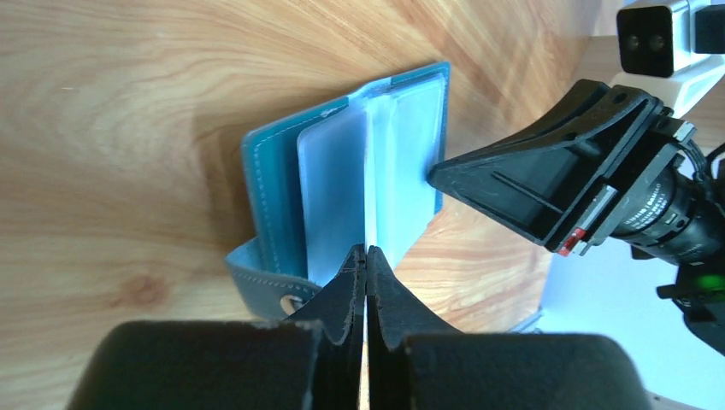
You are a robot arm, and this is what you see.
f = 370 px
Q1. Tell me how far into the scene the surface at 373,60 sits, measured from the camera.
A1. The camera sees the surface at 373,60 at a depth of 181 mm.

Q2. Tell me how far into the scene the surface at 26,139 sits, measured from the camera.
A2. The camera sees the surface at 26,139 at a depth of 89 mm.

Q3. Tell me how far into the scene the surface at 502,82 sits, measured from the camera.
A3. The camera sees the surface at 502,82 at a depth of 318 mm.

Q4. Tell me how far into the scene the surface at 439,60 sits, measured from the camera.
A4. The camera sees the surface at 439,60 at a depth of 230 mm.

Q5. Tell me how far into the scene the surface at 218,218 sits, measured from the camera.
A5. The camera sees the surface at 218,218 at a depth of 136 mm.

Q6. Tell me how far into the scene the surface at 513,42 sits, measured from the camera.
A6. The camera sees the surface at 513,42 at a depth of 317 mm.

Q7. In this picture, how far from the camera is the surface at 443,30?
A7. Relative to the camera, the surface at 443,30 sits at a depth of 225 mm.

